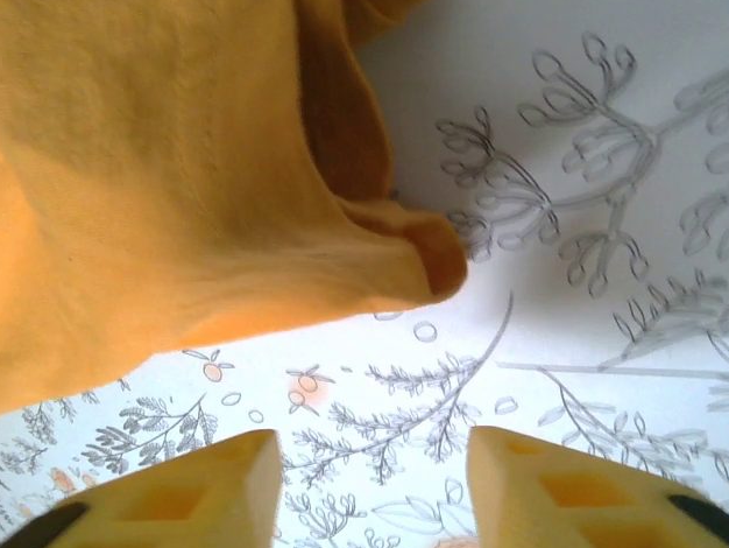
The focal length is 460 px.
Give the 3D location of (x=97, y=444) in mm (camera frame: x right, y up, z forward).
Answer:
(-132, -84, 223)

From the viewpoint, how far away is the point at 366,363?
0.14m

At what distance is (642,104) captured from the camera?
0.09 m

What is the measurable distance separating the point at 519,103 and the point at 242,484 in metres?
0.09

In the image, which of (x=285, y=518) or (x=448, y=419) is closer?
(x=448, y=419)

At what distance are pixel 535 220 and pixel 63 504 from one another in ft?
0.33

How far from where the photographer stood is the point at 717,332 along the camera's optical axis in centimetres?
9.7

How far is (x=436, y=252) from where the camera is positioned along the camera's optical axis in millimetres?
102

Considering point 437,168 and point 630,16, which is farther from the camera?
point 437,168

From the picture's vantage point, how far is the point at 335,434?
0.509 ft

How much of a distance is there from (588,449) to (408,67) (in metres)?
0.11

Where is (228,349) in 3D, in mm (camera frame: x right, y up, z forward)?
(-47, -26, 158)

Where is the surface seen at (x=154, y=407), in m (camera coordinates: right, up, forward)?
(-0.088, -0.056, 0.190)

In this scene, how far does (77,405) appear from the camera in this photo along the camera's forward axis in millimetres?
214

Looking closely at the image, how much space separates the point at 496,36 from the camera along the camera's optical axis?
9.1 centimetres

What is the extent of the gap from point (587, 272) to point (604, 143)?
28 mm

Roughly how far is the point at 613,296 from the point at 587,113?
0.04 m

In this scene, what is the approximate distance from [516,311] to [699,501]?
5.7 centimetres

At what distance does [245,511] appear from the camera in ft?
0.23

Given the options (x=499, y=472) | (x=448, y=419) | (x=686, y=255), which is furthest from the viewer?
(x=448, y=419)

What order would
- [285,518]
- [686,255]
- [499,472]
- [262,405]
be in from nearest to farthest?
1. [499,472]
2. [686,255]
3. [262,405]
4. [285,518]

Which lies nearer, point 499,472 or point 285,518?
point 499,472

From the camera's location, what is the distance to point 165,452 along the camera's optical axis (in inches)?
7.93
